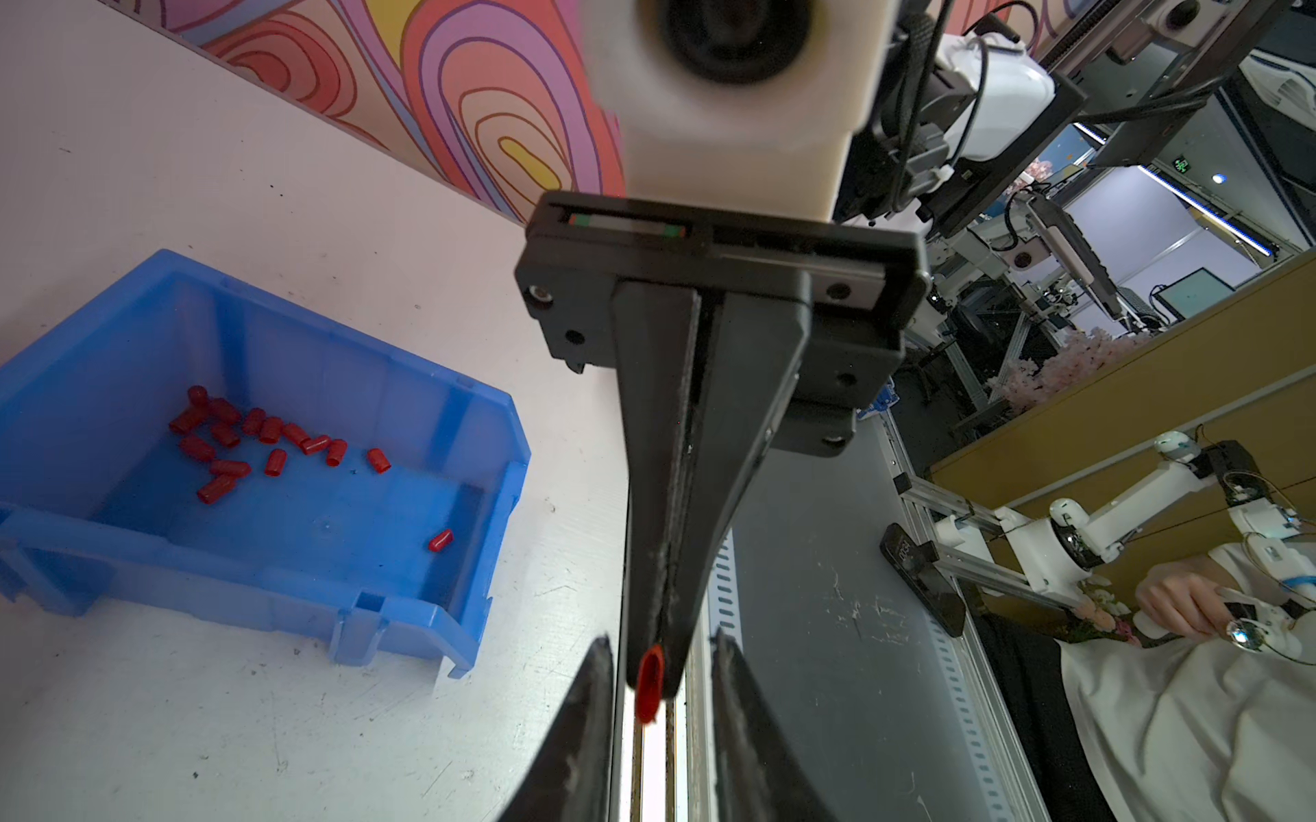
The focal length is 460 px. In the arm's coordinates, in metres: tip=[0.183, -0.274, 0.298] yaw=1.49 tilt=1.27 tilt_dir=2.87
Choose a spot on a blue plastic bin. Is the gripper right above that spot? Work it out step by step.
Blue plastic bin: at (308, 557)
Going straight down, the gripper lands at: (661, 664)
Offset right in the picture ~ -0.104 m
Offset up in the picture ~ 0.111 m
Picture right, in the arm's axes = (cos(yaw), sin(yaw)) = (cos(1.49), sin(1.49)) = (0.081, 0.997)
Picture up, in the arm's axes = (-sin(yaw), cos(yaw)) = (-0.997, 0.081)
Move = offset right * picture right + offset up * picture up = -0.104 * (0.081, 0.997) + 0.111 * (-0.997, 0.081) = (-0.119, -0.095) m
Goal = tip + move = (0.183, -0.274) + (-0.119, -0.095) = (0.064, -0.369) m
Distance to move = sqrt((-0.119)**2 + (-0.095)**2) = 0.152 m
Lined up (within 0.02 m)? 0.152 >= 0.02, so no
